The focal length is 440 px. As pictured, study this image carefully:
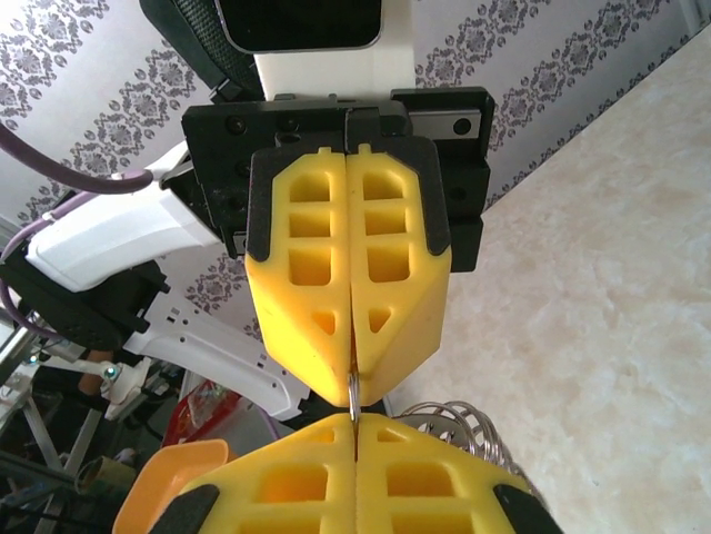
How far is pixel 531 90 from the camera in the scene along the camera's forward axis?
0.713m

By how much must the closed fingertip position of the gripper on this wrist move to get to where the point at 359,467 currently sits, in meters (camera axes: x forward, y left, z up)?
(-0.025, 0.000, 0.005)

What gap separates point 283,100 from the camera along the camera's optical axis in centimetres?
14.3

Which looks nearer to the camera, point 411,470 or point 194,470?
point 411,470

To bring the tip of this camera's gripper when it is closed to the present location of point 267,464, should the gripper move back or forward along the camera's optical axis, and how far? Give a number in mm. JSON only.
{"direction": "back", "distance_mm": 23}

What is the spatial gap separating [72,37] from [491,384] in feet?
2.291

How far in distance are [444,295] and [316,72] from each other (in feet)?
0.276

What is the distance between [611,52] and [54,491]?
384.4 centimetres

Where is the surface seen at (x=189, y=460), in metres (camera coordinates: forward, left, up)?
(0.808, 0.310, -0.351)

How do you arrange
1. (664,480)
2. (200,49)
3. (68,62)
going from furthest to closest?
(68,62)
(664,480)
(200,49)

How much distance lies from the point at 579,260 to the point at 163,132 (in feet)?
1.995

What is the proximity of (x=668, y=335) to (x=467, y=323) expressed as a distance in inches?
9.46

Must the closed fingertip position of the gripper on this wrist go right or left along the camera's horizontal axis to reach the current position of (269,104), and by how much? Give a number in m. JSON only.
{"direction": "left", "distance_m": 0.028}

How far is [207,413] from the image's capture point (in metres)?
0.927

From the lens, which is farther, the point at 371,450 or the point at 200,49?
the point at 200,49

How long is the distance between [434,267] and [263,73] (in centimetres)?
8.8

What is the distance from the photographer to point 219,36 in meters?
0.191

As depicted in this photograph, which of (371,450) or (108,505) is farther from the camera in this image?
(108,505)

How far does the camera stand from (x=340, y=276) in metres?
0.104

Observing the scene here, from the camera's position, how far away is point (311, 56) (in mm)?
135

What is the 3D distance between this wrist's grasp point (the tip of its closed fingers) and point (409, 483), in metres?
0.023

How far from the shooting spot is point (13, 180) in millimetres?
651

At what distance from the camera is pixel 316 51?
12.8 cm

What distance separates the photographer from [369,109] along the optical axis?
0.444ft

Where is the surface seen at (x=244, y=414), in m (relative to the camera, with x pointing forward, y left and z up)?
(0.853, 0.217, -0.279)

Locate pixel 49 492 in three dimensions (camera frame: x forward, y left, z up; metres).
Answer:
(2.949, 2.090, -1.503)

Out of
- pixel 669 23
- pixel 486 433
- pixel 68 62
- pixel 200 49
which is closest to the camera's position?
pixel 200 49
